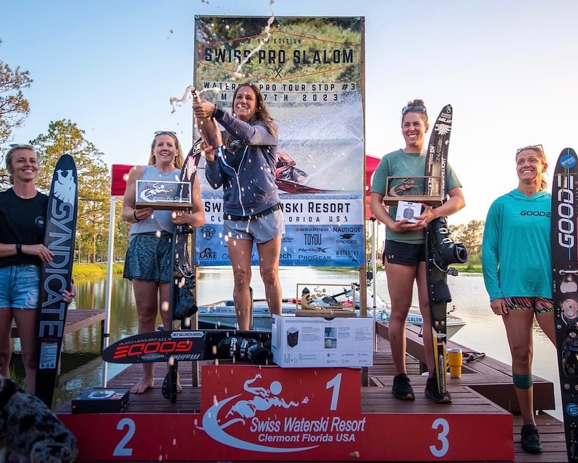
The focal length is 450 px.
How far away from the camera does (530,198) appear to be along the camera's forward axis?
8.35 ft

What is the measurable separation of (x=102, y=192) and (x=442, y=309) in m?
26.2

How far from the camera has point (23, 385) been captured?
5.79 m

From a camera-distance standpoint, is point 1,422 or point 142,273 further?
point 142,273

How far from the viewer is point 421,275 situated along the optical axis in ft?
8.85

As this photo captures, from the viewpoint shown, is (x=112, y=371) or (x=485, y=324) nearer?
(x=112, y=371)

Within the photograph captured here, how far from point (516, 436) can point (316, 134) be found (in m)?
3.07

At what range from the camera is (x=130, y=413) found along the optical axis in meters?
2.28

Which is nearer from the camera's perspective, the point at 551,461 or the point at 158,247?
the point at 551,461

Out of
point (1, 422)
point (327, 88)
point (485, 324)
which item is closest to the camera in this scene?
point (1, 422)

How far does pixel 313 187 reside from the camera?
4.57 m

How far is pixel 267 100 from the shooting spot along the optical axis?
4621 millimetres

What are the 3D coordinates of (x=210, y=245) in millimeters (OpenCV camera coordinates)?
(-786, 141, 4482)

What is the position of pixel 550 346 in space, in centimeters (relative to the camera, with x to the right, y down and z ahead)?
(522, 229, 921)

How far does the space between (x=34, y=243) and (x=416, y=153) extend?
7.69 feet

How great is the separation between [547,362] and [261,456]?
23.1 ft

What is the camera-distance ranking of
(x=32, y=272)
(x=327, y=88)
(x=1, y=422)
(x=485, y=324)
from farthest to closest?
(x=485, y=324) → (x=327, y=88) → (x=32, y=272) → (x=1, y=422)

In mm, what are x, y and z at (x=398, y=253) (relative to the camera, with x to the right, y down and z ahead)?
(639, 127, 2674)

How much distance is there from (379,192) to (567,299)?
1129 mm

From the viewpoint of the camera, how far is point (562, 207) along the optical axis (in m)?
2.42

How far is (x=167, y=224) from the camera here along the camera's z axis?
288cm

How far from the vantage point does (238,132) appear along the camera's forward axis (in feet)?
8.64

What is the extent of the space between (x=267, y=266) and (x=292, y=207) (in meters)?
1.79
